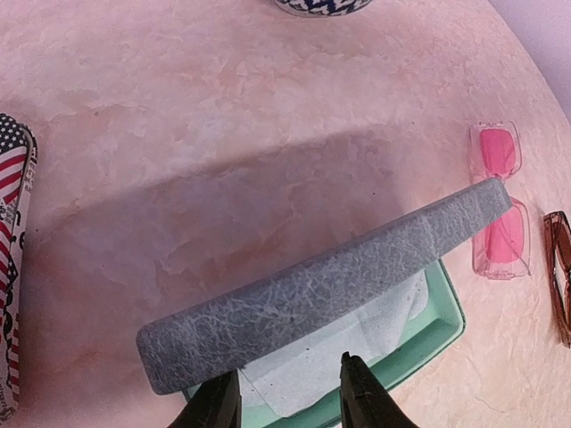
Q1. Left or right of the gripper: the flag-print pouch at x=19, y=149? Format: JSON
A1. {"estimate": "left"}

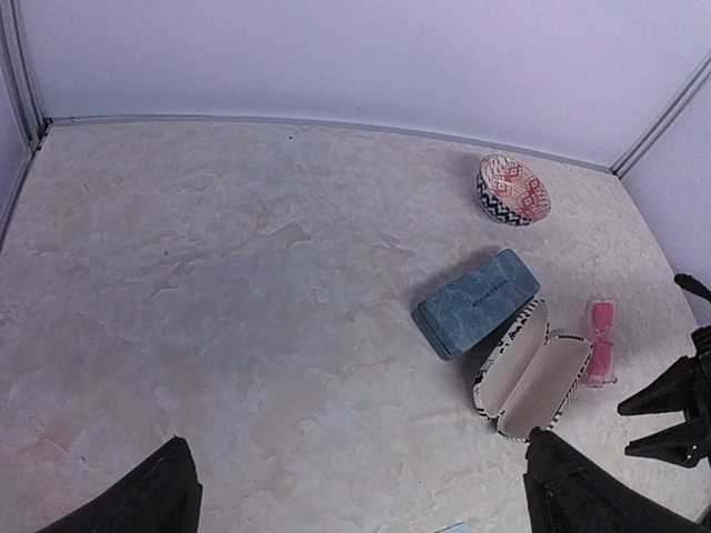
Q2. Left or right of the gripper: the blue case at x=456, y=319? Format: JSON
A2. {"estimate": "right"}

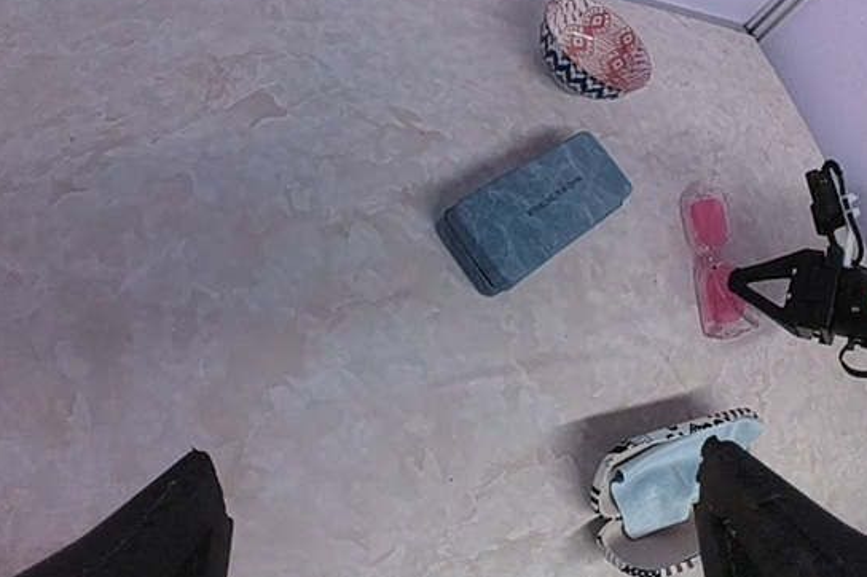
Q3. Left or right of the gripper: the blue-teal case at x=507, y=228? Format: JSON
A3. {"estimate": "right"}

